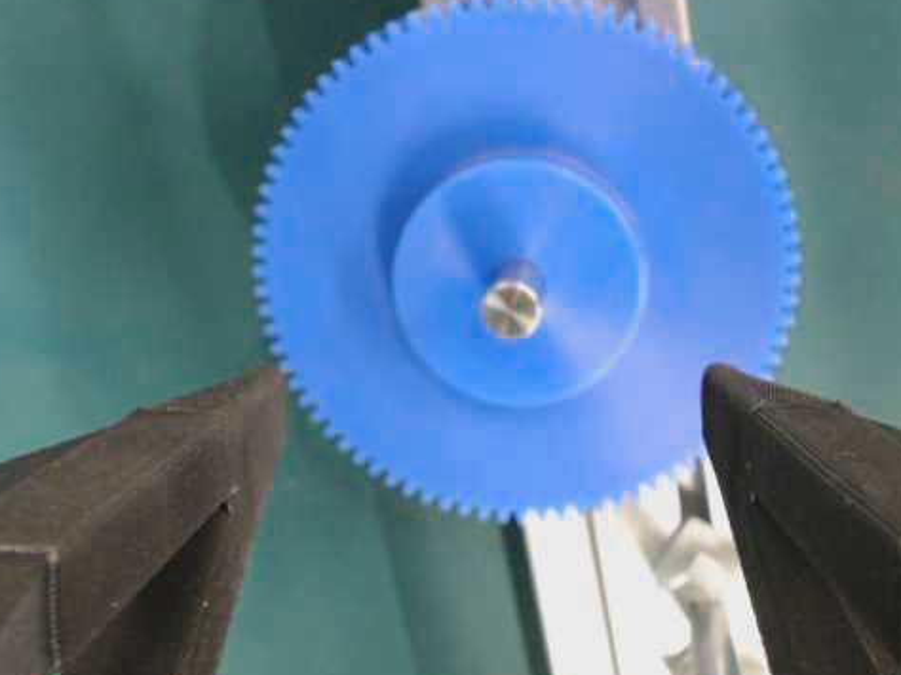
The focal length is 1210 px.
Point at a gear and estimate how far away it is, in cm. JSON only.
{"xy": [529, 219], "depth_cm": 24.5}
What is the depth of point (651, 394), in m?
0.262
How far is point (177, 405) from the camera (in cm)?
14.2
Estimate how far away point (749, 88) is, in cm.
29.5
